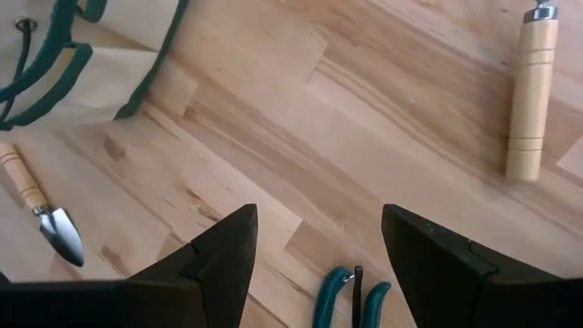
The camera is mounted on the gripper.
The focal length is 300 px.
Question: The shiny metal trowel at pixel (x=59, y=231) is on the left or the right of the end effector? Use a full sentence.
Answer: With the gripper as reference, the shiny metal trowel at pixel (x=59, y=231) sits to the left.

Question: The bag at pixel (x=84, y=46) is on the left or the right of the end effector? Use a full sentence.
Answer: With the gripper as reference, the bag at pixel (x=84, y=46) sits to the left.

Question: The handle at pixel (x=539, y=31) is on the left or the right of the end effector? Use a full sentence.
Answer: With the gripper as reference, the handle at pixel (x=539, y=31) sits to the right.

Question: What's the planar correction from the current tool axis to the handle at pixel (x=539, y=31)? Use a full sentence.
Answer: To center the handle at pixel (x=539, y=31) on the tool axis, the gripper moves 126 millimetres right and 68 millimetres up.

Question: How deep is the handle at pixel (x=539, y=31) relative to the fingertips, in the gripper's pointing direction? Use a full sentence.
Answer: Ignoring sideways offset, the handle at pixel (x=539, y=31) is ahead of the fingertips along the tool axis by 85 millimetres.

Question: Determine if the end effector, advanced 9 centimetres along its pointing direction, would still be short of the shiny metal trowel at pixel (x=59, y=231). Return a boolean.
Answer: true

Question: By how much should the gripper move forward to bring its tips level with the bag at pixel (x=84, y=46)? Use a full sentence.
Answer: The along-axis distance from the fingertips to the bag at pixel (x=84, y=46) works out to 98 millimetres.

